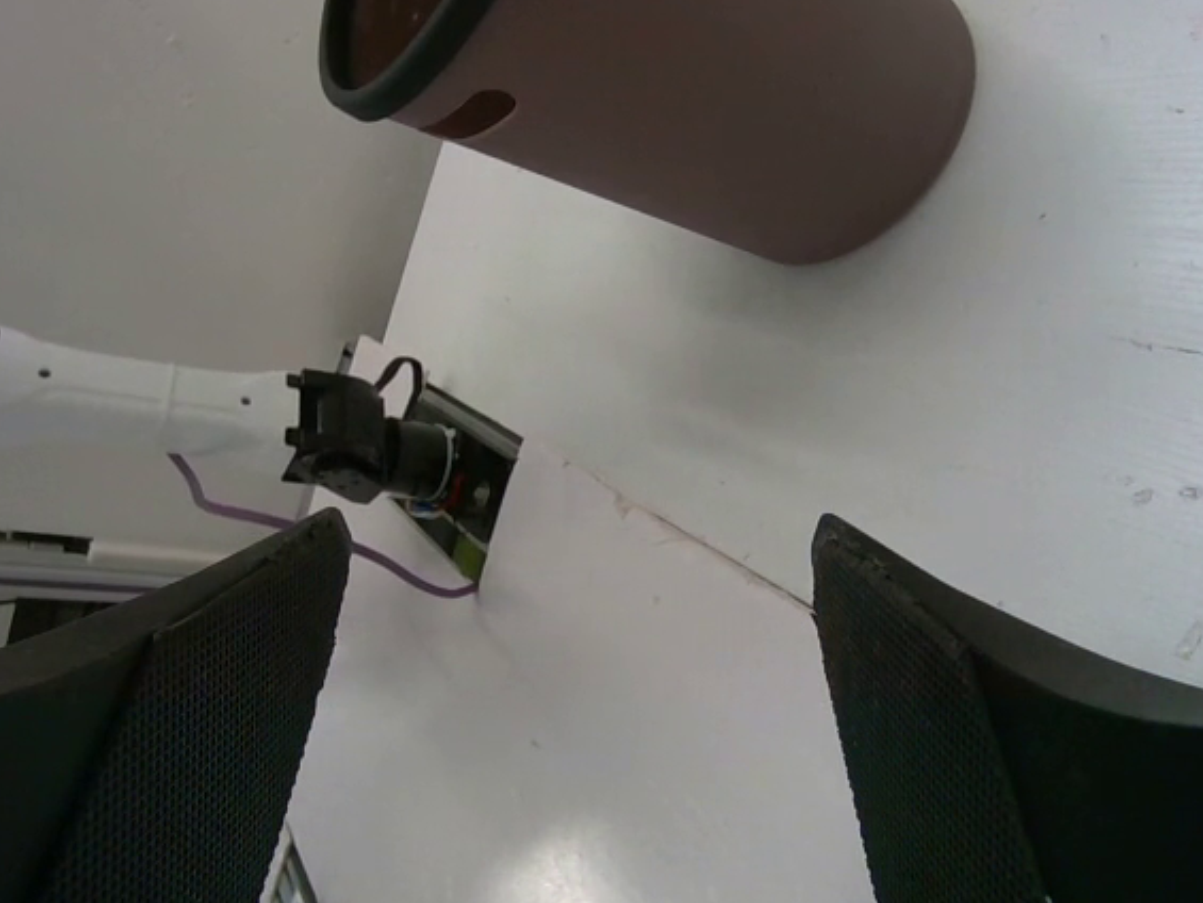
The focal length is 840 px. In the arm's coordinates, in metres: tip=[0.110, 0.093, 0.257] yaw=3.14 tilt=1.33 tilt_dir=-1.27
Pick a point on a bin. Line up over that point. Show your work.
Bin: pixel (739, 92)
Spot straight below the gripper: (1128, 621)
Error right in the picture ≈ -0.058 m
Error up in the picture ≈ 0.196 m
Picture right, in the arm's axes = (cos(yaw), sin(yaw)) = (cos(3.14), sin(3.14)) = (-1.000, 0.002)
Picture up, in the arm's axes = (-sin(yaw), cos(yaw)) = (-0.002, -1.000)
Move = error right × picture right + error up × picture up = -0.058 × (-1.000, 0.002) + 0.196 × (-0.002, -1.000) = (0.058, -0.196) m
New position = tip + move = (0.110, 0.093) + (0.058, -0.196) = (0.168, -0.103) m
Distance to move = √(0.058² + (-0.196)²) = 0.204 m
Lined up before the move (within 0.02 m)? 0.204 ≥ 0.02, so no
